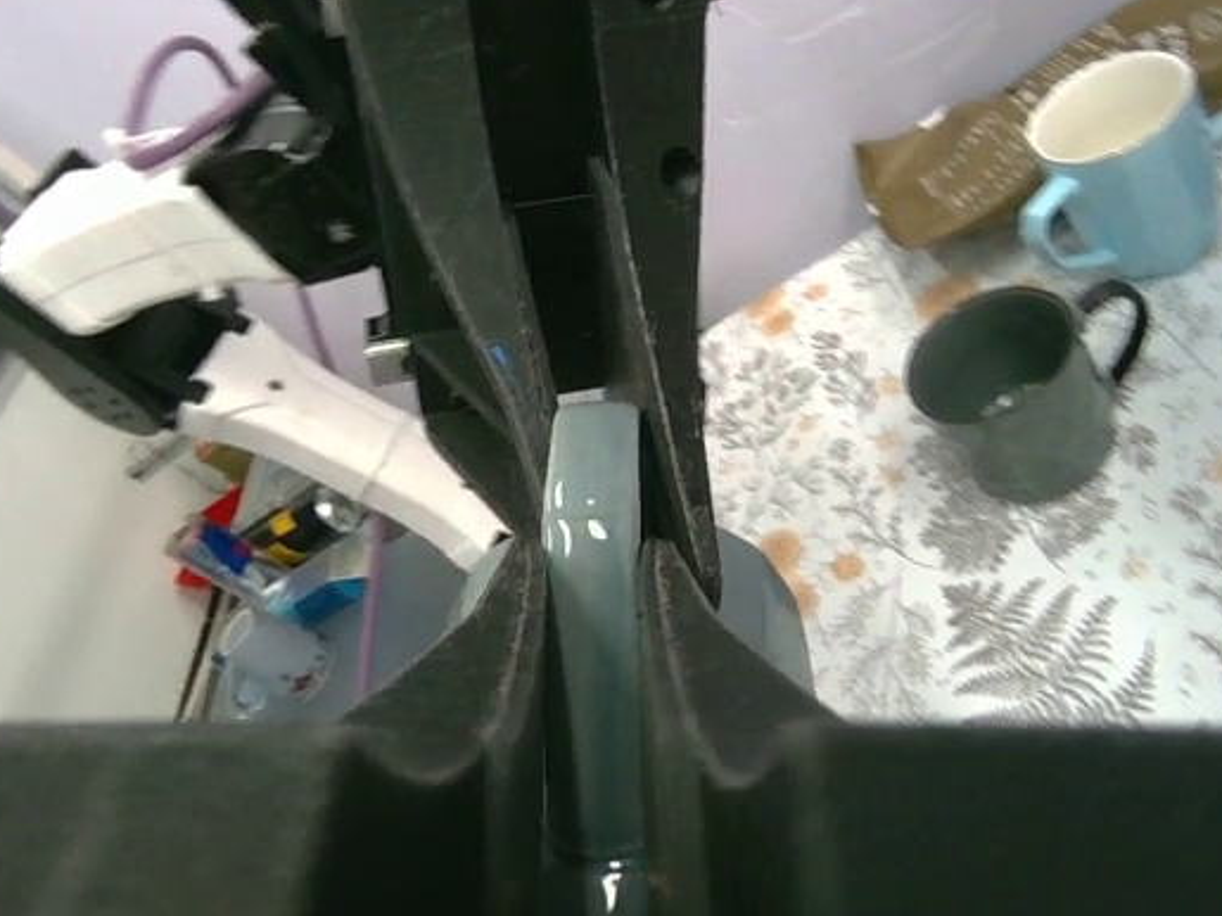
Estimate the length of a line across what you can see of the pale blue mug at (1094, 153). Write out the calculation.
True size ≈ 10.7 cm
Edge pixels: (1026, 133), (1217, 191)
Size in pixels = √((1217 − 1026)² + (191 − 133)²) = 200 px
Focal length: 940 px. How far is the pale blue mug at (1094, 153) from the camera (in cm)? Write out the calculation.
Depth = focal length × true size / size in pixels = 940 × 10.7 / 200 = 50.3 cm
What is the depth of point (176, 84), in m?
0.687
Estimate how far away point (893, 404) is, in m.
0.626
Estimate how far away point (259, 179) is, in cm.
30.2
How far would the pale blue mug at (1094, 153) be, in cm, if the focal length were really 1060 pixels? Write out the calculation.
Depth = focal length × true size / size in pixels = 1060 × 10.7 / 200 = 56.7 cm
